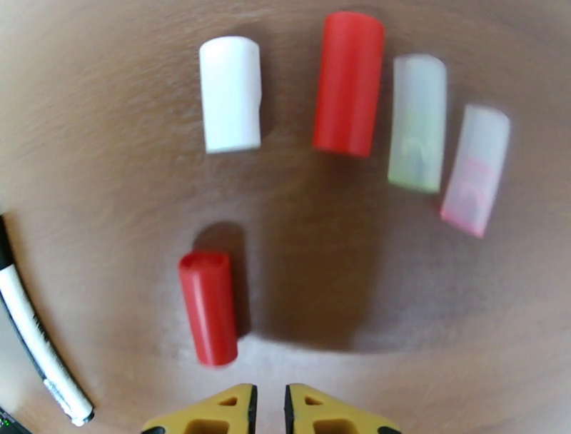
Which of the brown table at [106, 178] or the white cap at [230, 93] is the shorter distance from the camera?
the white cap

Judging from the image, how far is the cloudy greenish cap at [418, 123] from the pinkish cap at [476, 170]?
about 22 mm

Compare the depth of the red cap at [347, 83] and the surface at [222, 289]. Which is farther?
the surface at [222, 289]

Next, the distance between the red cap at [347, 83] and the brown table at [106, 178].
about 89 mm

Need the closer of the pinkish cap at [476, 170] and the surface at [475, 356] to the camera.
the pinkish cap at [476, 170]

Distance from camera: which is greater, the surface at [208, 202] or the cloudy greenish cap at [418, 123]?
the surface at [208, 202]

How far back from the lens is the surface at [186, 293]?
about 91 mm

